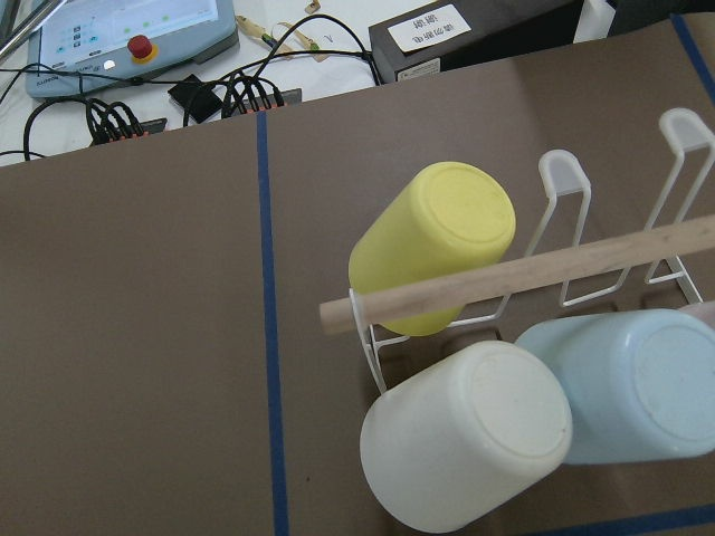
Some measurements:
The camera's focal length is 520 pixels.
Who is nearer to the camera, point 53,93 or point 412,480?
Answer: point 412,480
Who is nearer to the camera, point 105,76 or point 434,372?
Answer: point 434,372
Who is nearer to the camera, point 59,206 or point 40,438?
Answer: point 40,438
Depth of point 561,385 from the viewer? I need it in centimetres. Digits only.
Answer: 21.9
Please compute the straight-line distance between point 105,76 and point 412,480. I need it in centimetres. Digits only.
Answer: 66.7
